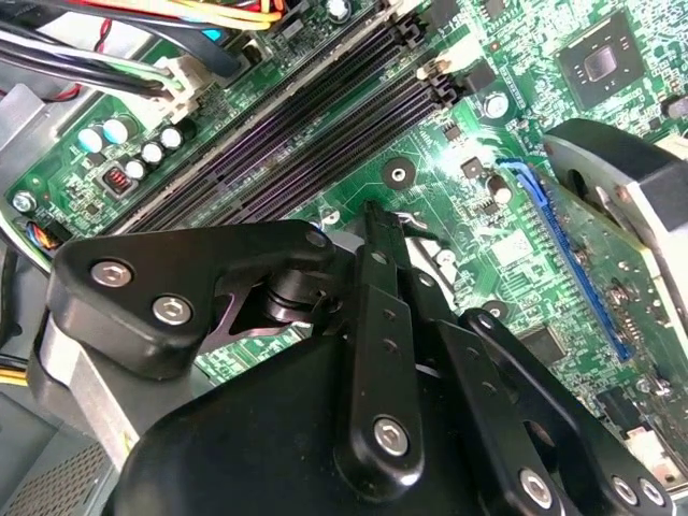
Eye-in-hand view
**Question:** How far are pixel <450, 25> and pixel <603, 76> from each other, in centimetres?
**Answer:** About 5.3 cm

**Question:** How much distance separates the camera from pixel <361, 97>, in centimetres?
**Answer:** About 13.9 cm

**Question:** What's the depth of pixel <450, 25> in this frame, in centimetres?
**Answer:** About 12.9 cm

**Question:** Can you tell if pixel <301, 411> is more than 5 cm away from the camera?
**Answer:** Yep

